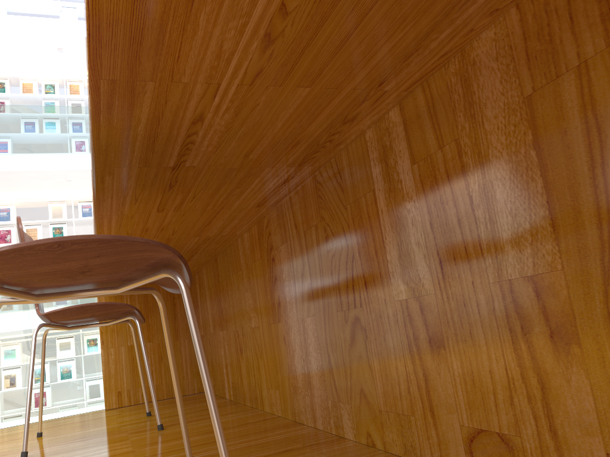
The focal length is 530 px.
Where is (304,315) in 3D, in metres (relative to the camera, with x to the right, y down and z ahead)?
(0.00, 0.21, 1.26)

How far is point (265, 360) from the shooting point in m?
1.58

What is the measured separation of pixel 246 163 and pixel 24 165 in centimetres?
697

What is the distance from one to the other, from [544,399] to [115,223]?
3.49ft

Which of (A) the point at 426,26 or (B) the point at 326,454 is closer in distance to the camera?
(A) the point at 426,26

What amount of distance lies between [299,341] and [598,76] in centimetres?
95

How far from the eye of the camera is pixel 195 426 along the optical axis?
1.53m

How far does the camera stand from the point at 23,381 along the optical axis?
2.28 meters

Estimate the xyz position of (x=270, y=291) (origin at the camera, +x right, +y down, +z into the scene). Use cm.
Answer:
(-10, 18, 150)

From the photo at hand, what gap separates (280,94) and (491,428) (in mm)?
525

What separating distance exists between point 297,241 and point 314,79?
2.01 feet

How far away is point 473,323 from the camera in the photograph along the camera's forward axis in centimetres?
70

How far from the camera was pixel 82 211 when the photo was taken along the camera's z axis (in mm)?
8212

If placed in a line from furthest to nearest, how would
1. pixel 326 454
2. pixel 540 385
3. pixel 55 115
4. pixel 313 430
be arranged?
pixel 55 115, pixel 313 430, pixel 326 454, pixel 540 385

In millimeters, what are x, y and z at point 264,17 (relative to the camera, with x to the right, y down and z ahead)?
(-42, -220, 550)

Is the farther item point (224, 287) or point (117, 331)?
point (117, 331)

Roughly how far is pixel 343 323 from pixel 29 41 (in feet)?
26.7

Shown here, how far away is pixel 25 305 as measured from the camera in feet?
7.71

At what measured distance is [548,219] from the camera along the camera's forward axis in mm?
573

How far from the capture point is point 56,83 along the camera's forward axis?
854cm

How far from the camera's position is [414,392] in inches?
33.1

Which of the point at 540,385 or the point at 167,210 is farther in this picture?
the point at 167,210

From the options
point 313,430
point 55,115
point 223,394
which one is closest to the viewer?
point 313,430
